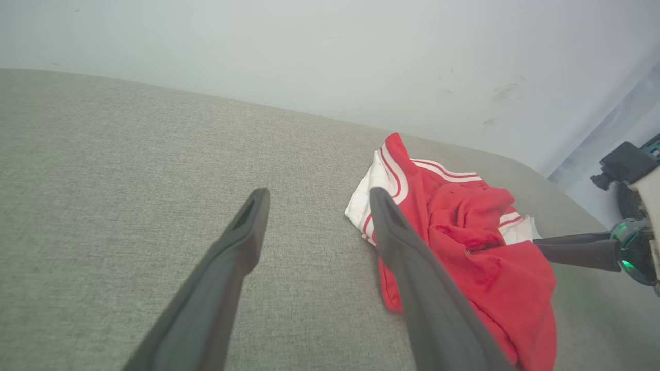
Report the depth value at the spot at pixel [110, 61]. Measure in cm. around 50.6 cm
How far from the camera would you say the spot at pixel [351, 147] is? Measure in cm. around 37.2 cm
Work out how far the spot at pixel [94, 94] is from the spot at pixel [110, 61]. Measure in cm. around 29.1 cm
which is deeper the spot at pixel [320, 339] or the spot at pixel [69, 96] the spot at pixel [69, 96]
What depth does the camera see the spot at pixel [94, 94] at? Measure in cm. around 30.5 cm
Tell me the distance between the camera and the spot at pixel [331, 284]. Measure in cm. around 19.2 cm
How much distance separates the camera from the spot at pixel [355, 316]? Measure in cm. around 18.0 cm
What distance is there between the spot at pixel [355, 316] and the spot at pixel [331, 284]? Measure in cm. around 2.8 cm
